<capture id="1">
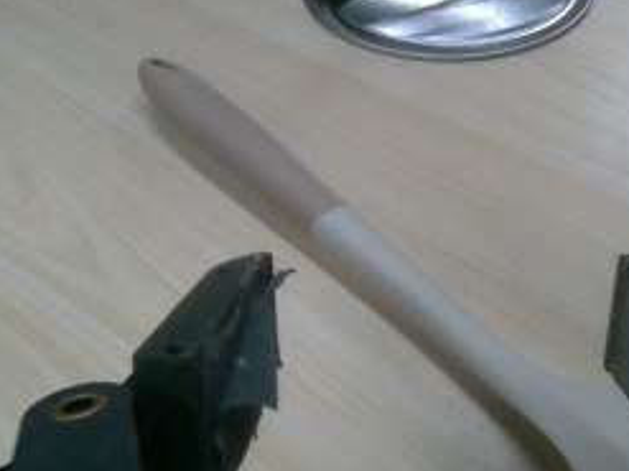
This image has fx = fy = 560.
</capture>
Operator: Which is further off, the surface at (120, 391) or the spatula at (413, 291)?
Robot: The spatula at (413, 291).
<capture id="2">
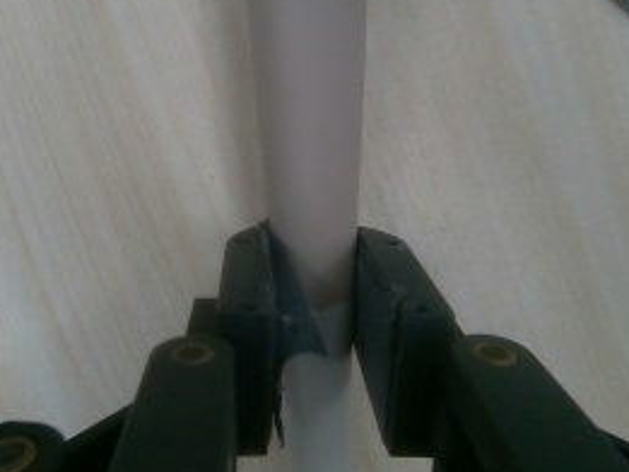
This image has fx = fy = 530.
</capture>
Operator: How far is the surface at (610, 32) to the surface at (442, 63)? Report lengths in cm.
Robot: 4.3 centimetres.
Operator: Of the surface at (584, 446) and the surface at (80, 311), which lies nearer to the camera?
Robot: The surface at (584, 446).
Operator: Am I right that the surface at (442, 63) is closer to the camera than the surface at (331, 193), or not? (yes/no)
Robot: No.
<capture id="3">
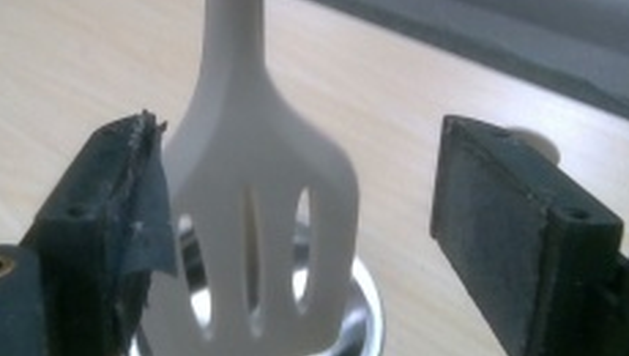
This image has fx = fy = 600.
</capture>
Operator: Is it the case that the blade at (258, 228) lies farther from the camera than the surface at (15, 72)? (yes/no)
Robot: No.
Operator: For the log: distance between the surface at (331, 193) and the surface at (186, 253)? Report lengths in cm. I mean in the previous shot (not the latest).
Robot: 5.0 centimetres.
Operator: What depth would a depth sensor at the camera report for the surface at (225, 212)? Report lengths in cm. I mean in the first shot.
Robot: 20.2 centimetres.
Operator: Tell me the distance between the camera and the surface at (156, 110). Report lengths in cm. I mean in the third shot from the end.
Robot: 24.2 centimetres.
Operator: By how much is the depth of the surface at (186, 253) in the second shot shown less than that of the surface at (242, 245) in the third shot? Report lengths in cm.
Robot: 6.2 centimetres.
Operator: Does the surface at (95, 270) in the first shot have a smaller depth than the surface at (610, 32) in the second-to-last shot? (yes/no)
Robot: No.
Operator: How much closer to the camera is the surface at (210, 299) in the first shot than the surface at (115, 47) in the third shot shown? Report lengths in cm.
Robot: 43.8 centimetres.
